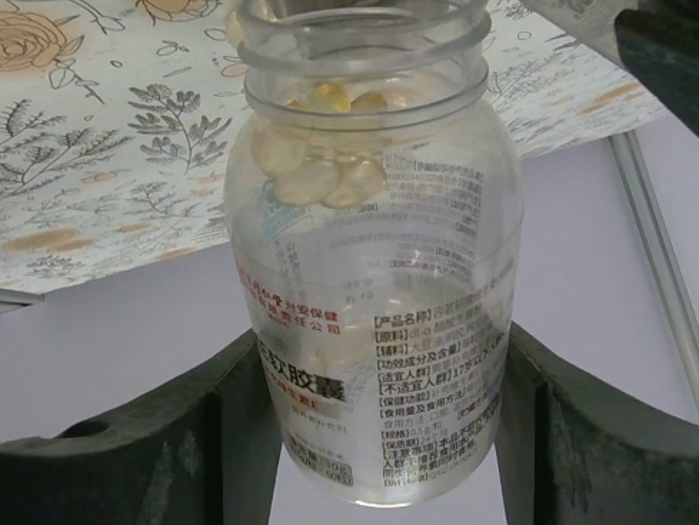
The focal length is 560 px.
What distance separates point (19, 175) from the camera? Use a full sentence.
Answer: The z-distance from the camera to point (19, 175) is 0.213 meters.
Please verify whether the lens is less than 0.23 meters from point (0, 374).
Answer: no
Find the distance between point (601, 293) and the camera. Use a full sentence.
Answer: The distance between the lens and point (601, 293) is 0.727 meters.
How much depth separates point (342, 462) from point (643, 152)? Use a full sentence.
Answer: Point (643, 152) is more remote from the camera than point (342, 462) by 0.620 meters.
